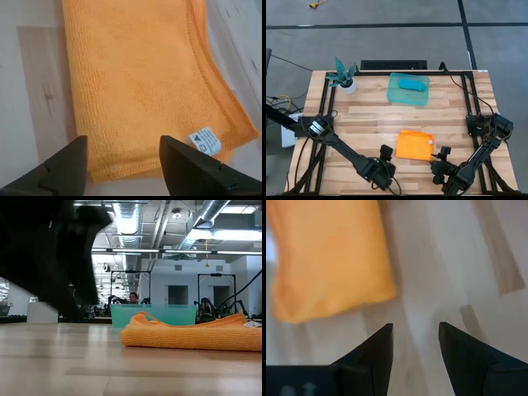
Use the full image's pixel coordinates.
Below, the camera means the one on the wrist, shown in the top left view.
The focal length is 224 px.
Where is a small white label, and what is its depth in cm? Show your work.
Position in the image: (204, 142)
Opposite edges: (198, 131), (215, 154)
Span in pixels = √((215 - 198)² + (154 - 131)²) = 29 px
Real span ≈ 2.3 cm
Distance from the camera = focal length × real span / span in pixels = 224 × 2.3 / 29 = 17.8 cm
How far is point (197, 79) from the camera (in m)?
0.203
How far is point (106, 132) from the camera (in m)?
0.145
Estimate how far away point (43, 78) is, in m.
0.159
